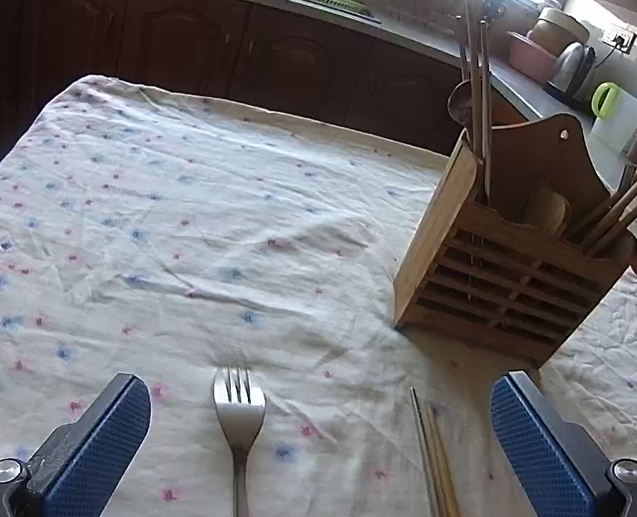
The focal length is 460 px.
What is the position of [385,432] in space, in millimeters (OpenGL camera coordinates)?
(41, -106, -266)

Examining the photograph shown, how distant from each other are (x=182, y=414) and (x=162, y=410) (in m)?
0.01

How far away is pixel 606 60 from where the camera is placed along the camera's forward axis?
139.7 centimetres

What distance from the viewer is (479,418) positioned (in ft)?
0.97

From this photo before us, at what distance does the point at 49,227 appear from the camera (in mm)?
301

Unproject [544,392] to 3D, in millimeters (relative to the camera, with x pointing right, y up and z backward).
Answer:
(185, -111, -336)

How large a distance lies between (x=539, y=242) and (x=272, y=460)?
215mm

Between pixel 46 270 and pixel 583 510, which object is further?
pixel 46 270

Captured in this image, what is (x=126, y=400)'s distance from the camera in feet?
0.31

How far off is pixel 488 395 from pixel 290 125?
380mm

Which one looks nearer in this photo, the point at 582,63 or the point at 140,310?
the point at 140,310

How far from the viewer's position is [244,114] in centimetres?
53.1

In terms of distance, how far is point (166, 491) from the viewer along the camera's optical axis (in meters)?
0.20

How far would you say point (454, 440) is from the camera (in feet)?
0.90

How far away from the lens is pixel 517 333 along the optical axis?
33.7 centimetres

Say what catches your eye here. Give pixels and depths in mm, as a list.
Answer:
- desk (130, 237): 323 mm

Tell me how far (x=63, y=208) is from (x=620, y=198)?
1.447 feet

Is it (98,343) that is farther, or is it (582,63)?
(582,63)
